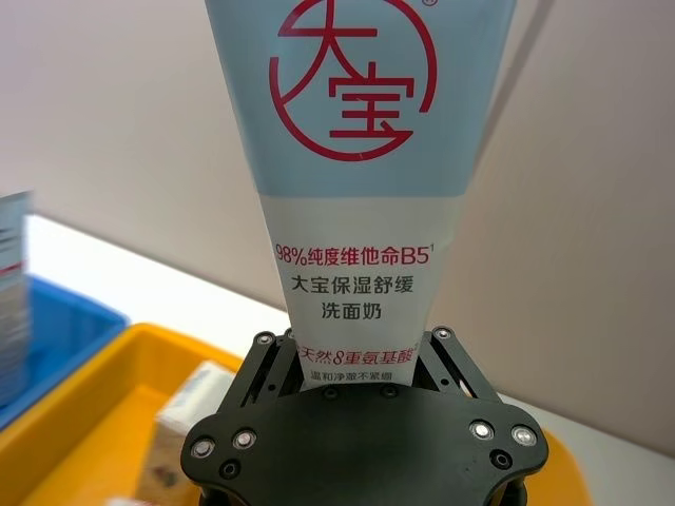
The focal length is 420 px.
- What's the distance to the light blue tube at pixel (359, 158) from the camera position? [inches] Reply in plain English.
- Depth: 3.2 inches.
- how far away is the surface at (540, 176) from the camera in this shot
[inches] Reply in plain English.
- I'd estimate 17.3 inches.
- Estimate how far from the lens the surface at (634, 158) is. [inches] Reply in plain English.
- Close to 16.2 inches.
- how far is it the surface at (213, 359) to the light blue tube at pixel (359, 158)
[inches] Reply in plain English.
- My estimate is 12.5 inches.
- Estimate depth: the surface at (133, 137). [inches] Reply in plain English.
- 20.4 inches or so.
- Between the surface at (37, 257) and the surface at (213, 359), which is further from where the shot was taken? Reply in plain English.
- The surface at (37, 257) is the more distant one.
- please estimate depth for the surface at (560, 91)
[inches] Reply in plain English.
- Maybe 16.0 inches.
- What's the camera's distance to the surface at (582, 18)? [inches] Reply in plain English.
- About 14.8 inches.
